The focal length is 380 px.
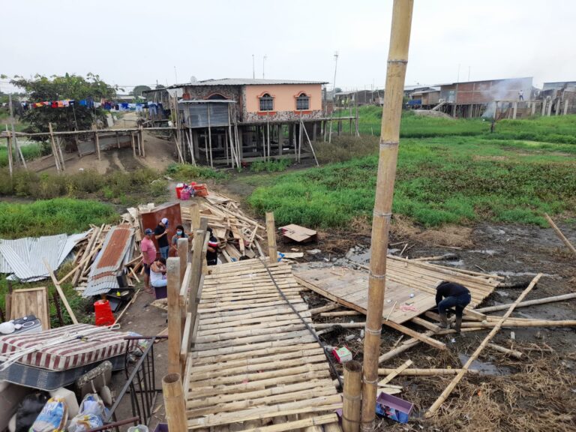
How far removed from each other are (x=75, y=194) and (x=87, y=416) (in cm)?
1458

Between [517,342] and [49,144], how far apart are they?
26876mm

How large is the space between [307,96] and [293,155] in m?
4.12

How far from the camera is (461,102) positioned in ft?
147

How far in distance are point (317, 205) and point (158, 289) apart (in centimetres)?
719

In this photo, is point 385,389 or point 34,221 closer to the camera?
point 385,389

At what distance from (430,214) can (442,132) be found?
26.1m

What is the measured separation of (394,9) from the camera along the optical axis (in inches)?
105

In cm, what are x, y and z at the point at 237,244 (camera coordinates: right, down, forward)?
(-147, 84, 1102)

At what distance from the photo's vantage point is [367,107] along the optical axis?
1959 inches

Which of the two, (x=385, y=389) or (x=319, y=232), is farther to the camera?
(x=319, y=232)

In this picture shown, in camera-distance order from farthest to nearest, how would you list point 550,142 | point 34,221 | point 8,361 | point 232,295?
point 550,142
point 34,221
point 232,295
point 8,361

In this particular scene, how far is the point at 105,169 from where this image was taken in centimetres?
2038

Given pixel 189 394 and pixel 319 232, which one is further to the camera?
pixel 319 232

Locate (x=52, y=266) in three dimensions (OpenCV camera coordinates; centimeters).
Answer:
(-600, 129, 967)

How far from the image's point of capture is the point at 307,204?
13.9 metres

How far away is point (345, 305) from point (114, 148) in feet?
64.3

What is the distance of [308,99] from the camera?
2616 cm

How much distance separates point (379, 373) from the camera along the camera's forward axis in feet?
19.0

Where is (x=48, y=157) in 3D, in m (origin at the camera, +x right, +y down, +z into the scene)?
(-13.95, -3.38, 22.05)

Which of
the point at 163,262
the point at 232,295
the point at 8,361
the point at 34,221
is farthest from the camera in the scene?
the point at 34,221

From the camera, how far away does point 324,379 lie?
4.39 metres

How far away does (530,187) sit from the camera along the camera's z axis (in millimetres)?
16125
